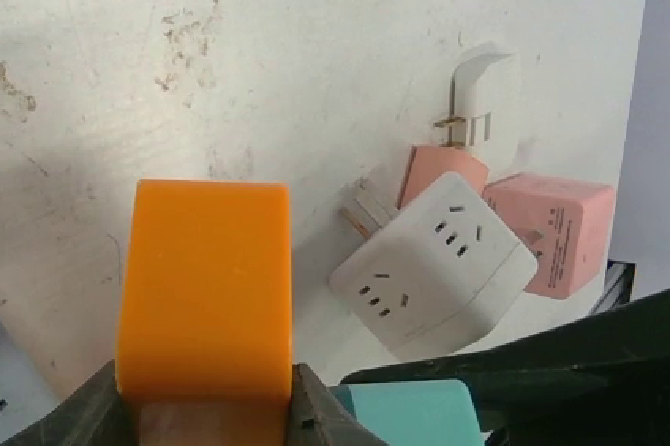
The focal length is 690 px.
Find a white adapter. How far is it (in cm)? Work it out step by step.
Position in the image: (432, 280)
Endpoints: (360, 319), (486, 204)
Span in pixels = √((486 - 360)² + (319 - 204)²) = 171 px
Real span ≈ 7.2 cm
Distance from the camera = focal length × real span / span in pixels = 690 × 7.2 / 171 = 29.1 cm
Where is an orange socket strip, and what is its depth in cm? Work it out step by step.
Position in the image: (207, 304)
Endpoints: (117, 373), (291, 373)
Span in pixels = 291 - 117 = 174 px
Real span ≈ 3.0 cm
Distance from the camera = focal length × real span / span in pixels = 690 × 3.0 / 174 = 11.9 cm
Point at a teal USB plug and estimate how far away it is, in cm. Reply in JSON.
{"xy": [417, 413], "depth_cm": 17.4}
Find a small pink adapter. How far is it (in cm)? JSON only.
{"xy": [552, 209], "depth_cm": 38.9}
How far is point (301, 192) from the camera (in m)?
0.28
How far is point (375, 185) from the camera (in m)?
0.32
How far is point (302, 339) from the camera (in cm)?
30.8
